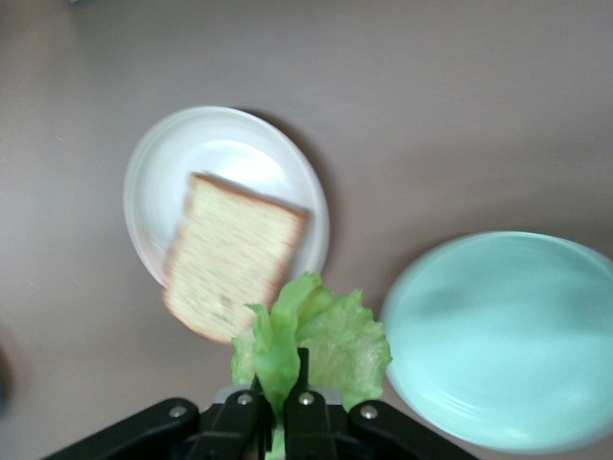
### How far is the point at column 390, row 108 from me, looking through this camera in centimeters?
31.3 cm.

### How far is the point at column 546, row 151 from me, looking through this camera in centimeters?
29.0 cm.

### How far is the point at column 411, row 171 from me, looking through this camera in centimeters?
32.0 cm.

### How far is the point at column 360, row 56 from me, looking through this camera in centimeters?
30.9 cm.

